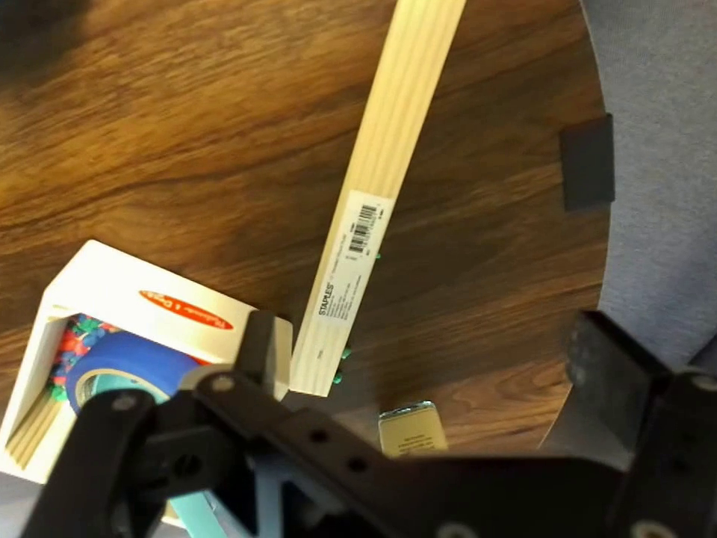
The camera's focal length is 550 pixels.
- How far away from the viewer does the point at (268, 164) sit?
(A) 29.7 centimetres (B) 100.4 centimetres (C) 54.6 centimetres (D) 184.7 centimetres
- A
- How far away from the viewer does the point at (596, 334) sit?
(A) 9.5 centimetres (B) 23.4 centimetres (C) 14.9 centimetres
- C
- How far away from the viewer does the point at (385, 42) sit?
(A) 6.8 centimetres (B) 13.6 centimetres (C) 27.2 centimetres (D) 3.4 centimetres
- C
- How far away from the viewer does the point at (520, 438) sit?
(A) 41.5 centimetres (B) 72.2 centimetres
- A
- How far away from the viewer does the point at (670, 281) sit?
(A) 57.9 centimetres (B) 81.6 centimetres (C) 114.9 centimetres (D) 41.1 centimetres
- C
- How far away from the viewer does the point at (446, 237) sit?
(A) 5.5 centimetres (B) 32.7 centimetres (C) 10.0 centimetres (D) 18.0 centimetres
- B
